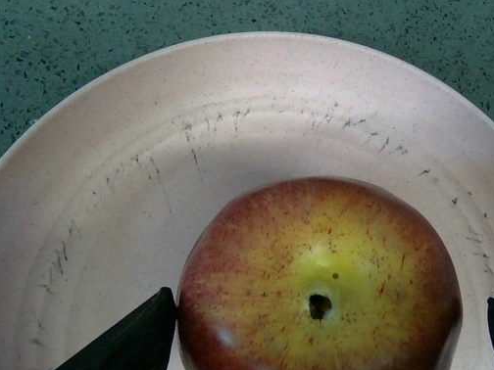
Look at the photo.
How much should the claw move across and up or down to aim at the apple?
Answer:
Left: 3 mm / up: 13 mm.
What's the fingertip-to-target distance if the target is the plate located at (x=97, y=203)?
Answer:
~102 mm.
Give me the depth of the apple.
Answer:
~86 mm.
